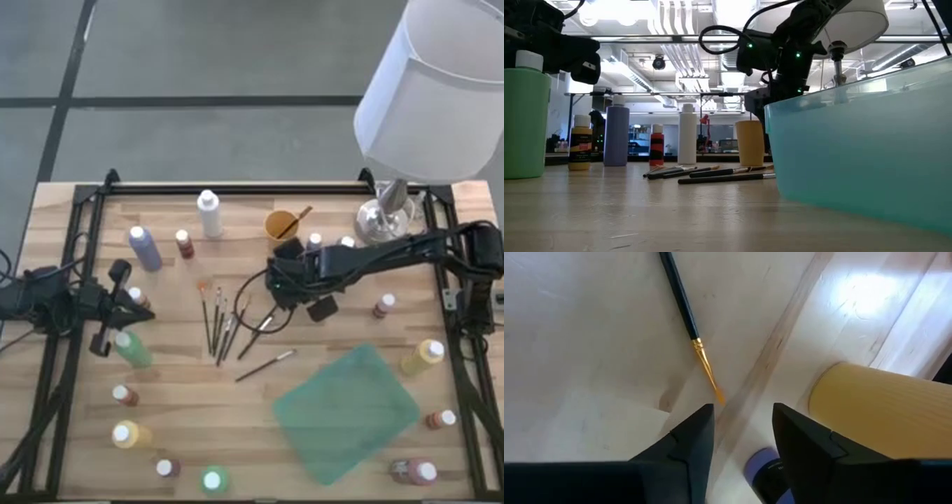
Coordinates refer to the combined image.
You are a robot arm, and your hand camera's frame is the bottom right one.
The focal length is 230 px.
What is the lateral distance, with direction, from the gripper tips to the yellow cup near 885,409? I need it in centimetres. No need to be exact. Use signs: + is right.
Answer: 8
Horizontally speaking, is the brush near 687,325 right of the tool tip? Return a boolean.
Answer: false
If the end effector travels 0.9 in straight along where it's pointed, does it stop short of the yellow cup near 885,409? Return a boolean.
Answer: false
